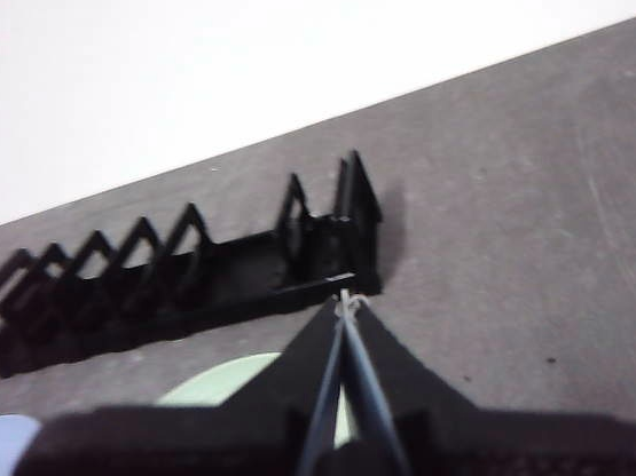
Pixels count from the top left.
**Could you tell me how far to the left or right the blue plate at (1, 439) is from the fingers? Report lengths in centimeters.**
Roughly 28 centimeters left for the blue plate at (1, 439).

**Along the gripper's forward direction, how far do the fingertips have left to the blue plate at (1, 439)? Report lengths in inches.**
Estimated 8 inches.

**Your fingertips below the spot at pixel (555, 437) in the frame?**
No.

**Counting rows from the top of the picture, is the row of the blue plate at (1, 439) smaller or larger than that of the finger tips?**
The row number is larger for the blue plate at (1, 439).

